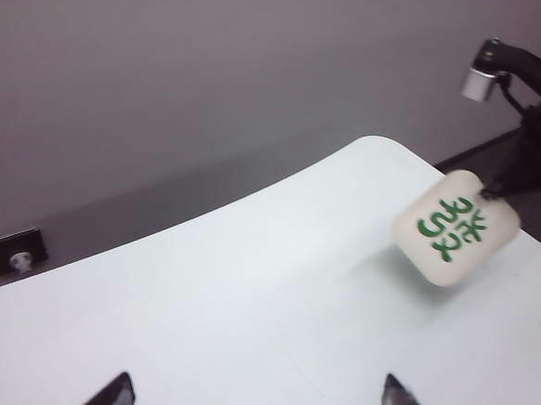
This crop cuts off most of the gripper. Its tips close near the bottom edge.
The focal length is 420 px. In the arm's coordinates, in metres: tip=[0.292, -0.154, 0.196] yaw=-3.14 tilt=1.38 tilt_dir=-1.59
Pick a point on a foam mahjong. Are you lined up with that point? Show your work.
Foam mahjong: pixel (455, 228)
Spot straight below the gripper: below the picture
Error right in the picture ≈ 0.170 m
Error up in the picture ≈ 0.249 m
Picture right, in the arm's axes = (cos(yaw), sin(yaw)) = (cos(-3.14), sin(-3.14)) = (-1.000, -0.002)
Picture up, in the arm's axes = (-sin(yaw), cos(yaw)) = (0.002, -1.000)
Move = error right * picture right + error up * picture up = 0.170 * (-1.000, -0.002) + 0.249 * (0.002, -1.000) = (-0.170, -0.249) m
Target = tip + move = (0.292, -0.154) + (-0.170, -0.249) = (0.122, -0.403) m
Distance to move = sqrt((-0.170)^2 + (-0.249)^2) = 0.301 m
Lined up (within 0.02 m)? 0.301 >= 0.02, so no
